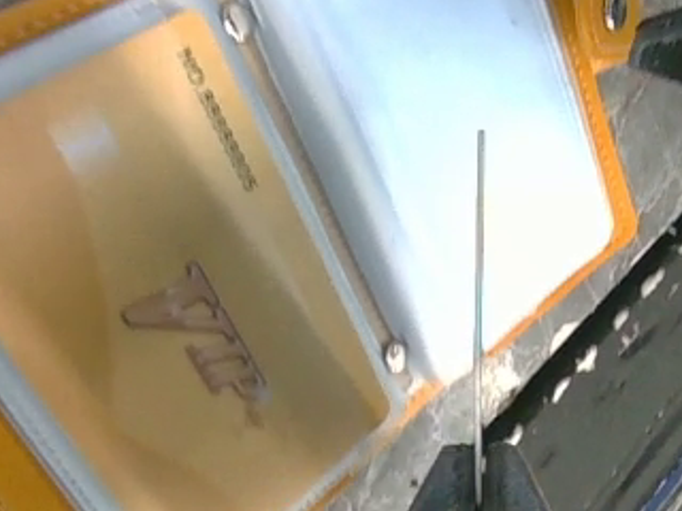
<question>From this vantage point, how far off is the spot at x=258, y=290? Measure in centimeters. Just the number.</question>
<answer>17</answer>
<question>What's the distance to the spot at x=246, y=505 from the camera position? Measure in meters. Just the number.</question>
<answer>0.17</answer>
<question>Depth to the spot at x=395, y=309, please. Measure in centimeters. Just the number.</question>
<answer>19</answer>
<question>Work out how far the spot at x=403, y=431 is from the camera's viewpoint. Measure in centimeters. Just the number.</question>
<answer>20</answer>
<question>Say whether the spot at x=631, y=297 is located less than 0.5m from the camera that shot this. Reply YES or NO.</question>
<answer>YES</answer>
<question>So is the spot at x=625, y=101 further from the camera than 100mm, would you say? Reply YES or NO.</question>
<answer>YES</answer>
